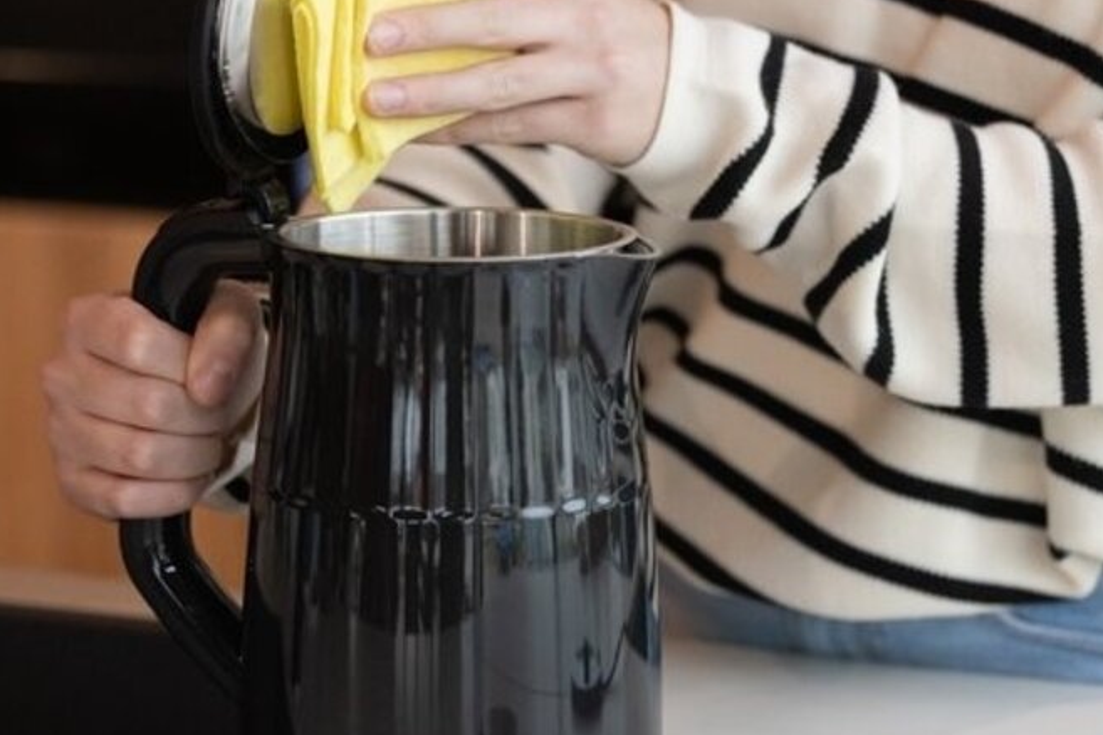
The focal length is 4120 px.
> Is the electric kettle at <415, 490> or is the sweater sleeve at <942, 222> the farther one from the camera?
sweater sleeve
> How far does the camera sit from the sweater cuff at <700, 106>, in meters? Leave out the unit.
1.44
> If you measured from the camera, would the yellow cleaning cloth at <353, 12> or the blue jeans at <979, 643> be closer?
yellow cleaning cloth
